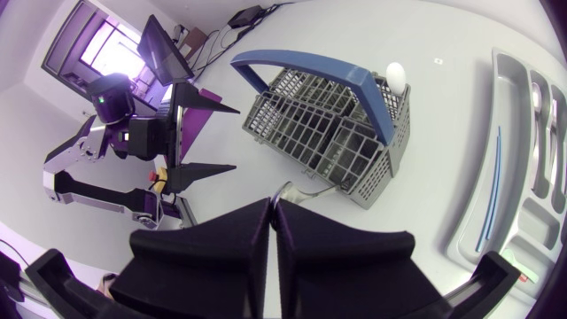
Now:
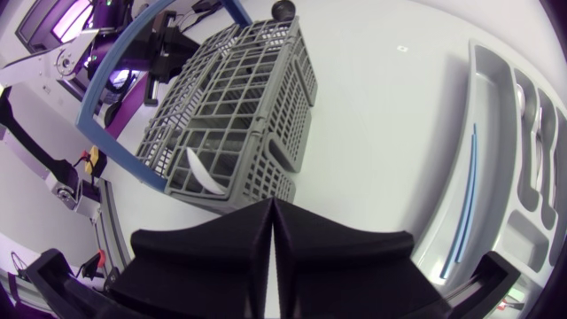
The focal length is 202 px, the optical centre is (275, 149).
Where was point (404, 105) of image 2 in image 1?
[444, 116]
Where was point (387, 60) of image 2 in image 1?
[427, 74]
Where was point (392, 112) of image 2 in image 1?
[436, 123]
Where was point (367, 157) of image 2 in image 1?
[419, 162]
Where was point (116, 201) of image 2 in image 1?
[196, 215]
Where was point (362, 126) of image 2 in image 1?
[414, 137]
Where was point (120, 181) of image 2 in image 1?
[196, 193]
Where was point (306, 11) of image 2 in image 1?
[348, 25]
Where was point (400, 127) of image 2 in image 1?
[442, 135]
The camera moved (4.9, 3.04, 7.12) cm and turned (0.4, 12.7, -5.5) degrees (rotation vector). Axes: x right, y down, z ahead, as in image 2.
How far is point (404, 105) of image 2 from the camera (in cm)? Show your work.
In image 1: (444, 116)
Lens distortion: too large to triangulate
Depth by eye ≈ 22.6 cm
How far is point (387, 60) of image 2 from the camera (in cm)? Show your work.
In image 1: (427, 74)
Lens distortion: too large to triangulate
Depth by eye ≈ 27.0 cm
